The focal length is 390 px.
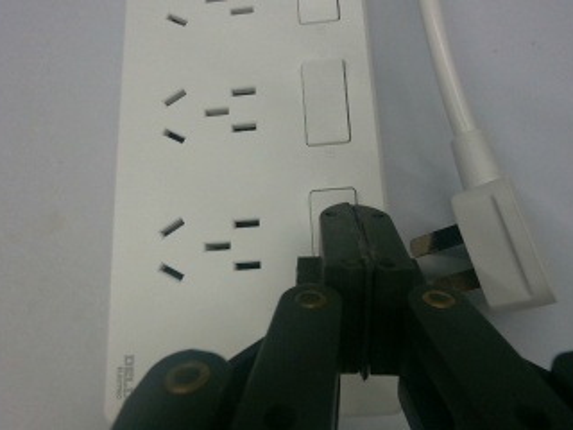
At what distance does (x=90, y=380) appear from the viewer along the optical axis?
0.143 metres

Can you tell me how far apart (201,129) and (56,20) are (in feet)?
0.357

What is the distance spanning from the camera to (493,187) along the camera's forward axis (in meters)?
0.099

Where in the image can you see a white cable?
(448, 72)

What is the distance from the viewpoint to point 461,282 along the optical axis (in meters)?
0.115

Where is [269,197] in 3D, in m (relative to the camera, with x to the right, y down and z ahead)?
(-0.005, -0.005, 0.120)

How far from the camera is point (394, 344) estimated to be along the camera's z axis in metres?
0.075

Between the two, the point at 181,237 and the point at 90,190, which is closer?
the point at 181,237

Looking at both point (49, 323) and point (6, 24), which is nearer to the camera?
point (49, 323)

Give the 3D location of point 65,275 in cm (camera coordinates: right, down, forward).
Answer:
(-8.3, 2.3, 15.3)

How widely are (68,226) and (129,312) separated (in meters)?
0.058

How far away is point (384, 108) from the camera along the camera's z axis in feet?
0.476

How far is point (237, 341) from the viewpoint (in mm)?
113

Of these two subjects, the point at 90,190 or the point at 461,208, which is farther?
the point at 90,190

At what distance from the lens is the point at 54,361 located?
147 millimetres

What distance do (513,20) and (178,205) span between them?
5.64 inches

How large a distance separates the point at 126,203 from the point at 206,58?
55 millimetres

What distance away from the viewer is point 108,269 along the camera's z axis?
0.151 metres
